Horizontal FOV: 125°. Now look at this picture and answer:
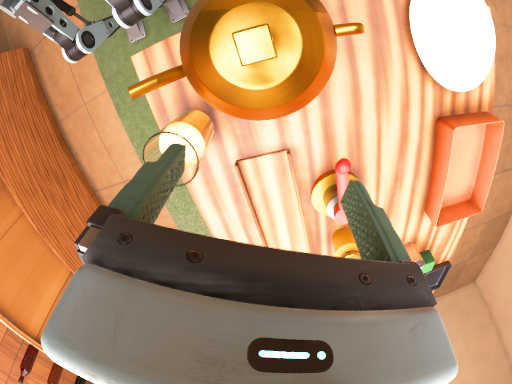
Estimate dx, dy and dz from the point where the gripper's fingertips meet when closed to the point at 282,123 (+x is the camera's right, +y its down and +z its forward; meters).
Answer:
(0.032, -0.092, 0.189)

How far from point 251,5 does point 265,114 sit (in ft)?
0.362

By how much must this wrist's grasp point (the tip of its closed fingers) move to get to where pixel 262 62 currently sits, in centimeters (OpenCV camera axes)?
(-0.2, -9.9, 2.6)

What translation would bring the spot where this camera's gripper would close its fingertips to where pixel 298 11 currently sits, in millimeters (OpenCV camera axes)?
(28, -142, 3)

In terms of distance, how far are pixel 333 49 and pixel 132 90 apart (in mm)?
209

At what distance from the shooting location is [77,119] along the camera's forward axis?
1.070m

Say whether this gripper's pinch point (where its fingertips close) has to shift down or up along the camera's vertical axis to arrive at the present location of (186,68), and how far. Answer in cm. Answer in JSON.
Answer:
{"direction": "up", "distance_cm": 11.4}

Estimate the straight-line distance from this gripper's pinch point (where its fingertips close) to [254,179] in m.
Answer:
0.238

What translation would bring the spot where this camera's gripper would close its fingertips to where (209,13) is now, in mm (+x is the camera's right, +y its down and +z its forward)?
(-48, -144, 7)

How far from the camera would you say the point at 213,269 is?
0.057m

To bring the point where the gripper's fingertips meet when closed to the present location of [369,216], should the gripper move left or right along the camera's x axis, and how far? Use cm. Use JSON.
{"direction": "right", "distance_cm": 5.4}

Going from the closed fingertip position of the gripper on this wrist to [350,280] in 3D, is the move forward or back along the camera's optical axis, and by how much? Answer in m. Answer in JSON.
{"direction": "back", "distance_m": 0.091}

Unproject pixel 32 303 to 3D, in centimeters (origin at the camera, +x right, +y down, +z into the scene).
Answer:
(-113.0, 56.4, 69.5)

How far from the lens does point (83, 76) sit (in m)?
0.927

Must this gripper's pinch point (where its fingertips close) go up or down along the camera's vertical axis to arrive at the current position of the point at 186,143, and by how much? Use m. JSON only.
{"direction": "up", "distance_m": 0.052}

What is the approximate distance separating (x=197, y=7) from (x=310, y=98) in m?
0.147

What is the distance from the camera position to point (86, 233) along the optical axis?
6.6cm

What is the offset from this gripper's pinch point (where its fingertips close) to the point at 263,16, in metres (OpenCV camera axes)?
(-0.002, -0.133, 0.003)

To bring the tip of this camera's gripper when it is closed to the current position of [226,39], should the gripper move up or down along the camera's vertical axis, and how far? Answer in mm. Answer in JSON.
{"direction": "up", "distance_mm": 117}

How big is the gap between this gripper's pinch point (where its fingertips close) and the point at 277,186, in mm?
245
